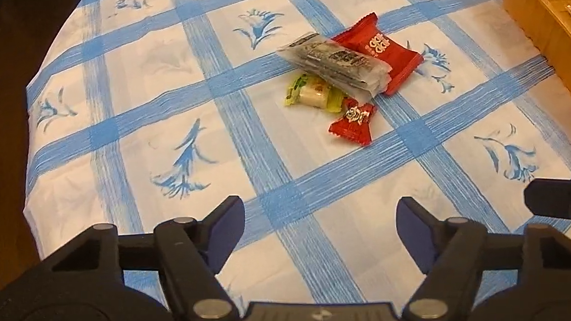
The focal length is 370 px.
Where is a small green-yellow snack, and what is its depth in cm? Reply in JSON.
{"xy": [309, 91], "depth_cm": 28.6}
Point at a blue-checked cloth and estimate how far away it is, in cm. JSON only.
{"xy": [158, 114], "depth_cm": 28.4}
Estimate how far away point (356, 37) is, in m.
0.30
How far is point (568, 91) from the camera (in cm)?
31.1
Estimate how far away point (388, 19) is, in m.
0.36
